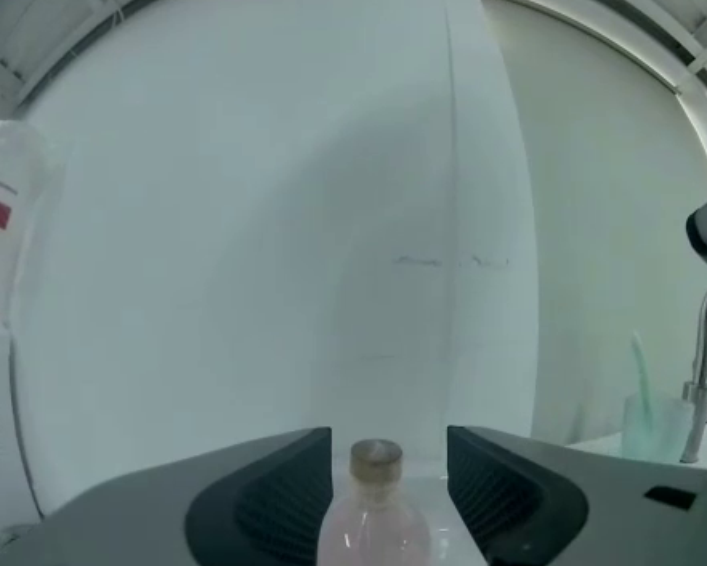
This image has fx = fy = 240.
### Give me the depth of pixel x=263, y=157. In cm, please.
27.4 cm.

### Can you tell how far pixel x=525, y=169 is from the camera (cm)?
23.2 cm.

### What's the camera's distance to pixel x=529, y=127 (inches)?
18.0 in.

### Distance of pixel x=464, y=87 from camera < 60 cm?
Yes.

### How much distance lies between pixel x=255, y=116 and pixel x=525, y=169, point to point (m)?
0.350 m.

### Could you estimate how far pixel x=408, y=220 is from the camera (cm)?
23.2 cm.

